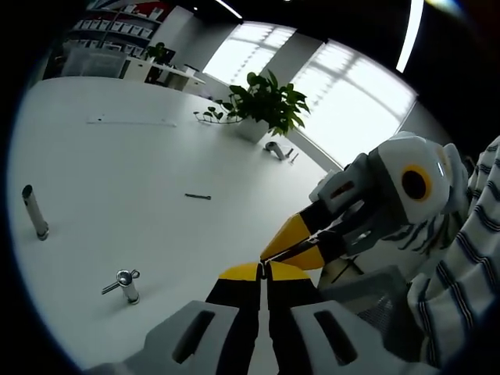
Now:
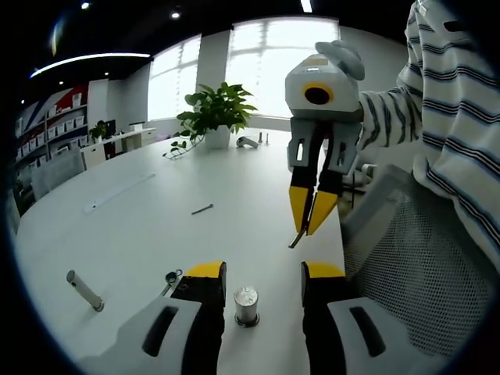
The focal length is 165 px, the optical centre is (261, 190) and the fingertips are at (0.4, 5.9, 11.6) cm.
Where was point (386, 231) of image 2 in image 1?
[354, 314]
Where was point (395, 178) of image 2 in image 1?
[392, 282]
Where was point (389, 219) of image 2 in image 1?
[363, 309]
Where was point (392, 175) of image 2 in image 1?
[392, 278]
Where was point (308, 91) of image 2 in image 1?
[411, 173]
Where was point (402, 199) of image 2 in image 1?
[384, 302]
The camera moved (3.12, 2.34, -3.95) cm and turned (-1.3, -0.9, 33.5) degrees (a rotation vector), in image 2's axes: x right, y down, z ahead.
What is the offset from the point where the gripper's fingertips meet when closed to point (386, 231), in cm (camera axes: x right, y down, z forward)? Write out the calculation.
In image 1: (354, 314)
Lens distortion: too large to triangulate
Estimated depth ≈ 20.4 cm
Right of the camera ≈ 20.1 cm
Down from the camera ≈ 6.6 cm
Offset = (right, down, depth) - fingertips = (20.1, 6.6, 20.4) - (0.4, 5.9, 11.6) = (19.7, 0.7, 8.8) cm
Between the fingers? no
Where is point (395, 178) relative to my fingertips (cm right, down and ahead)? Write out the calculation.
In image 1: (392, 282)
Lens distortion: too large to triangulate
Estimated depth ≈ 21.6 cm
Right of the camera ≈ 23.3 cm
Down from the camera ≈ -2.1 cm
Offset = (right, down, depth) - fingertips = (23.3, -2.1, 21.6) - (0.4, 5.9, 11.6) = (22.9, -8.0, 10.0) cm
Between the fingers? no
